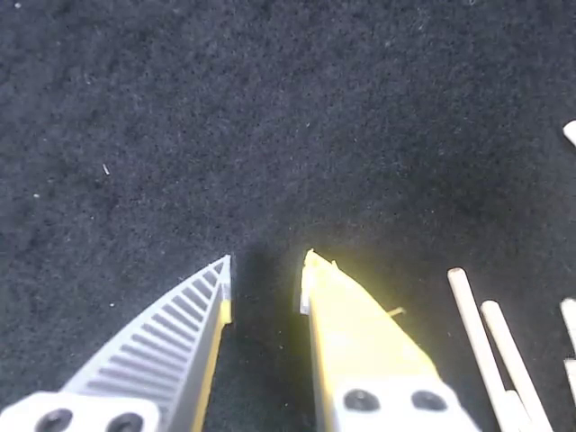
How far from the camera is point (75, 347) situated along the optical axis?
12.9 cm

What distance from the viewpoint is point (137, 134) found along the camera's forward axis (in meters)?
0.129

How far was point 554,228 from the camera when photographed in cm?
14.5

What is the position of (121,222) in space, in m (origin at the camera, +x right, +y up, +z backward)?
(-0.049, -0.004, -0.129)

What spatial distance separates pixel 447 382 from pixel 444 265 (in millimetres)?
41

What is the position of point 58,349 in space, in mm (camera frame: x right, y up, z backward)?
(-69, -43, -128)

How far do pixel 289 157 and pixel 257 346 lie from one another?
0.063 metres

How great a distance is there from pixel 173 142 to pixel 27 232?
0.052m

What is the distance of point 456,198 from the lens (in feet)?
0.462

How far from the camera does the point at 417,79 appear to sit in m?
0.138

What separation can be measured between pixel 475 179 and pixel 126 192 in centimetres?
11.6

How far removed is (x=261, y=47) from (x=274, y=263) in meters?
0.070

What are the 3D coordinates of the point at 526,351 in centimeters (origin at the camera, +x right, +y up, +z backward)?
(8.7, -5.0, -14.4)

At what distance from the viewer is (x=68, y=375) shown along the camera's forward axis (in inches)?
5.09

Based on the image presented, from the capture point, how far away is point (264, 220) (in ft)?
0.439

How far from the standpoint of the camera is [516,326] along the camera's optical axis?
144 millimetres

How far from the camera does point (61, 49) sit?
0.410 ft
